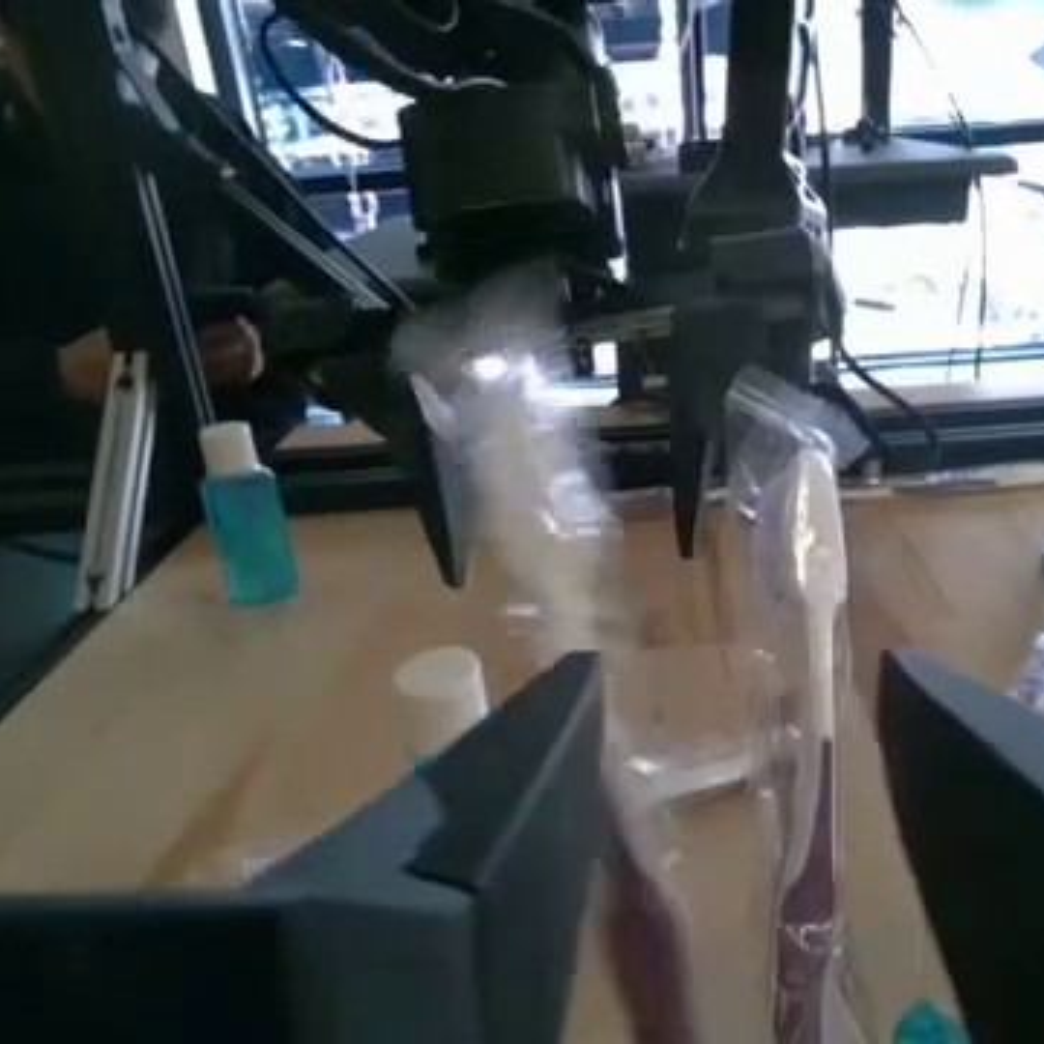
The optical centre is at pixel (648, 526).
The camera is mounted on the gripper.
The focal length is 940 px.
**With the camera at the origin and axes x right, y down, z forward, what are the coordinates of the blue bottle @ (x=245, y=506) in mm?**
(-202, -7, 448)

